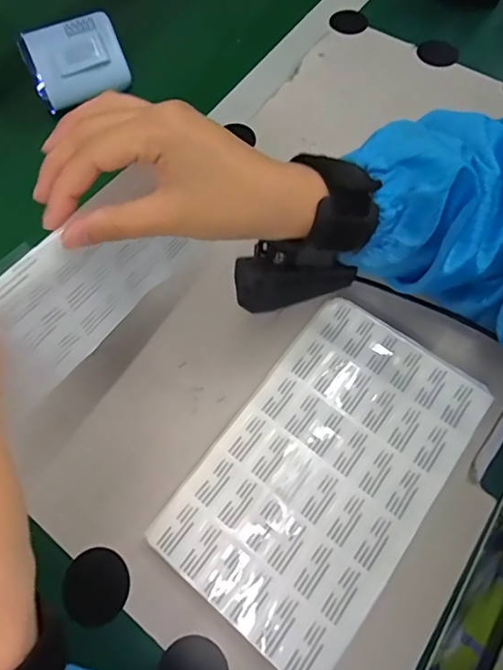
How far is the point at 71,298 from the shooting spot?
24.7cm

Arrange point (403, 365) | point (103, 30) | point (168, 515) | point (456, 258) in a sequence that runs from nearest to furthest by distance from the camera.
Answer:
point (456, 258) < point (168, 515) < point (403, 365) < point (103, 30)

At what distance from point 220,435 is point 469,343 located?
0.182 metres

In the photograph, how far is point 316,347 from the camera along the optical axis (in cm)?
34.5

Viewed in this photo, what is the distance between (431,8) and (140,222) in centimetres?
48.0

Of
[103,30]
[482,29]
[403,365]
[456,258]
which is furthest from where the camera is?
[482,29]

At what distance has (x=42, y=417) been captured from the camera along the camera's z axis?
32.0 centimetres

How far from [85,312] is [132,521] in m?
0.135

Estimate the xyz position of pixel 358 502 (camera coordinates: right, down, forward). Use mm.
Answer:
(61, 96, 311)

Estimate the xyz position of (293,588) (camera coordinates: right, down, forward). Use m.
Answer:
(0.022, 0.136, 0.295)

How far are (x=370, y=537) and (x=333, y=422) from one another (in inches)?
2.59

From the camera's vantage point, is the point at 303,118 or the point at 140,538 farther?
the point at 303,118

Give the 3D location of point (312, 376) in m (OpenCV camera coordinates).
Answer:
(0.039, 0.025, 0.338)

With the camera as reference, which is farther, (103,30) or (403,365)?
(103,30)

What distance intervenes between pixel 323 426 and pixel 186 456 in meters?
0.087

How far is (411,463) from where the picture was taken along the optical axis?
0.319m

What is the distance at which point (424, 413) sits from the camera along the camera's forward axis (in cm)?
32.9

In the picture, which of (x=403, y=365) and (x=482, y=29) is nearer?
(x=403, y=365)

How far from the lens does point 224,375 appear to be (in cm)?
35.1

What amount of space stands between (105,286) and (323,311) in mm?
156

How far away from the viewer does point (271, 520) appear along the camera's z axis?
308 mm

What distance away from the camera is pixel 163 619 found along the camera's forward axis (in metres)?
0.300

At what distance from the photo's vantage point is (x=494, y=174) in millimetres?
271
